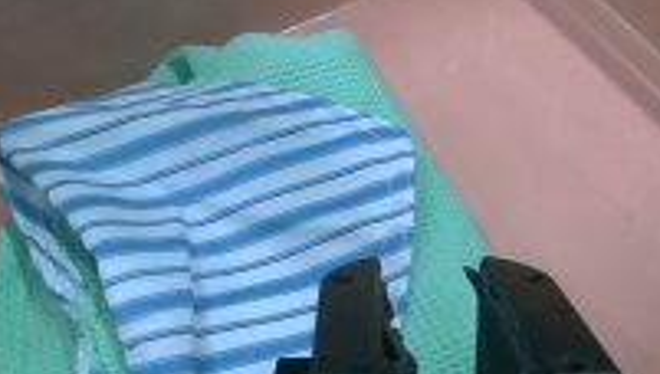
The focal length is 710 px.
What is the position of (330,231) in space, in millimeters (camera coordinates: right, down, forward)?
(0, 11, 177)

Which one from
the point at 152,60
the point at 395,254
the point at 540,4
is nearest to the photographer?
the point at 395,254

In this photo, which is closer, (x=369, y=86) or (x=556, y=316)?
(x=556, y=316)

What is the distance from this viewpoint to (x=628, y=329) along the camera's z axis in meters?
0.19

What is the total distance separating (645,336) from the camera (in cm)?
18.7

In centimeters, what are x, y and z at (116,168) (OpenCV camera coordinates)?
(-5.4, -0.4, 18.8)

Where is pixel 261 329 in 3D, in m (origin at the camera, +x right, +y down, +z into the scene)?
(-0.016, 0.034, 0.168)

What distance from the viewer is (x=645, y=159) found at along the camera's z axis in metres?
0.22

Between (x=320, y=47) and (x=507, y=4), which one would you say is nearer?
(x=320, y=47)

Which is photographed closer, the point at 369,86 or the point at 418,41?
the point at 369,86

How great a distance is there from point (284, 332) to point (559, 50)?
0.471 ft

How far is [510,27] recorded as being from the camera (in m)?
0.25

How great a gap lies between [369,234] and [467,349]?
0.04 metres

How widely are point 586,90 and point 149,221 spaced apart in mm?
147

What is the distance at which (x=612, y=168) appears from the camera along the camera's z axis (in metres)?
0.22

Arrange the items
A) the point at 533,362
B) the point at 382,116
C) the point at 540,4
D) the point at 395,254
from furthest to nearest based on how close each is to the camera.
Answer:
the point at 540,4
the point at 382,116
the point at 395,254
the point at 533,362

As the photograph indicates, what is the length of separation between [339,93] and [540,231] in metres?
0.07

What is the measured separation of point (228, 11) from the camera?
239 millimetres

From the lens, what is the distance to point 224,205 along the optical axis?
0.18 meters

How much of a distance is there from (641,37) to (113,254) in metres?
0.19

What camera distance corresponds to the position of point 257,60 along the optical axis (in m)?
0.21

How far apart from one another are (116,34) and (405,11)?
9.8 cm

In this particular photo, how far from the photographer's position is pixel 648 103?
0.23 m
